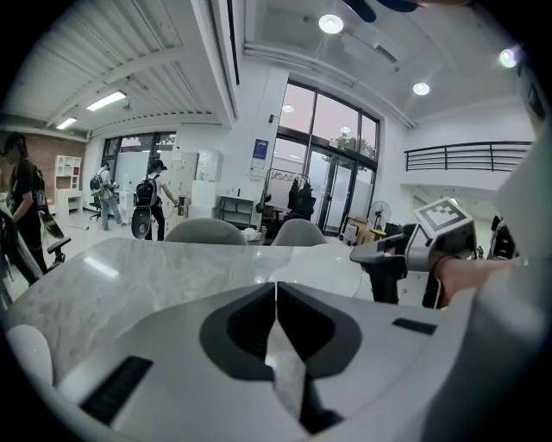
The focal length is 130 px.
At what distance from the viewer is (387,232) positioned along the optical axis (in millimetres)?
3343

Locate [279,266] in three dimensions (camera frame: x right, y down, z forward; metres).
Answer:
(0.007, 0.126, 0.340)

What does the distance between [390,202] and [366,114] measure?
10.460 ft

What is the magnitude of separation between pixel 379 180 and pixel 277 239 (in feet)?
15.105

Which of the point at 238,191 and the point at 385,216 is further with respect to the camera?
the point at 385,216

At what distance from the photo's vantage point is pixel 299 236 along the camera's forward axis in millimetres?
849

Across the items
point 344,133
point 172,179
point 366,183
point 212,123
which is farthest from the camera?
point 366,183

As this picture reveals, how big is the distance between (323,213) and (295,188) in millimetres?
1321

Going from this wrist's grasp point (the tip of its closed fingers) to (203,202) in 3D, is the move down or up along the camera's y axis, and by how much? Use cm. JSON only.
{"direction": "up", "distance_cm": 39.5}

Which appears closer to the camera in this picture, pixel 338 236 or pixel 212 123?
pixel 212 123

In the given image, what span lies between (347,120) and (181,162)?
186.36 inches

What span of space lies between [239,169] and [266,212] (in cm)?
119.1

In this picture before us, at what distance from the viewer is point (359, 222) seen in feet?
10.931

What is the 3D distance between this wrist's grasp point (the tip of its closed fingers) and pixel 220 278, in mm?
198

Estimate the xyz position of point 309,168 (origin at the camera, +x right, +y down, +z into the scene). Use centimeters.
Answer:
(90.0, -141.1, 339.0)

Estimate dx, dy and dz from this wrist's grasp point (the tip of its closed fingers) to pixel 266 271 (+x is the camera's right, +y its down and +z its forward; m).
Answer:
(-0.031, 0.073, 0.196)

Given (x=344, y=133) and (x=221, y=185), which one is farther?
(x=344, y=133)

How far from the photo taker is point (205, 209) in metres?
2.342

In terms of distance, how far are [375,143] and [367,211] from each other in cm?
242.7

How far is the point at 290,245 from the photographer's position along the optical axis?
826mm

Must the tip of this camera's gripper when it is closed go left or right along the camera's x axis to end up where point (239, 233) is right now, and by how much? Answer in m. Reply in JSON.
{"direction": "left", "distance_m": 0.140}

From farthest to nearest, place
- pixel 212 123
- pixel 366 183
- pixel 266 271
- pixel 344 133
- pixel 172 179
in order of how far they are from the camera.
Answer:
pixel 366 183
pixel 344 133
pixel 212 123
pixel 172 179
pixel 266 271

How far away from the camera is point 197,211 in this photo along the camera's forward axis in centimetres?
231.9

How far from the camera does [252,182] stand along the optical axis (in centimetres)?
289.2

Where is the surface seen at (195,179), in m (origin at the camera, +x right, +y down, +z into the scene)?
(-1.673, -0.825, 2.372)

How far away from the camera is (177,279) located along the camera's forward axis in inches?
8.13

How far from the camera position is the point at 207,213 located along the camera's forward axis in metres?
2.364
